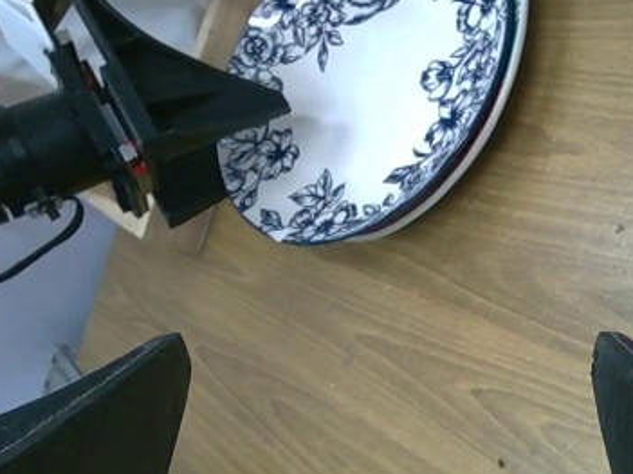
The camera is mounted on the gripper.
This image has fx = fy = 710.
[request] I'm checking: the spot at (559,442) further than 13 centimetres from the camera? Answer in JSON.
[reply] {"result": true}
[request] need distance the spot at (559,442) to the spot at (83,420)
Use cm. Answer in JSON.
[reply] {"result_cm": 24.9}
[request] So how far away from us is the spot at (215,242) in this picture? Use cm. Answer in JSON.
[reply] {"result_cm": 59.5}
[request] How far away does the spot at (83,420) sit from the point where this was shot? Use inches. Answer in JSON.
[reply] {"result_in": 4.3}
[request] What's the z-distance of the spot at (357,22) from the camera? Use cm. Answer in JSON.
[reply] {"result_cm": 44.7}
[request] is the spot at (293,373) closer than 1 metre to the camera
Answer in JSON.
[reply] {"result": true}
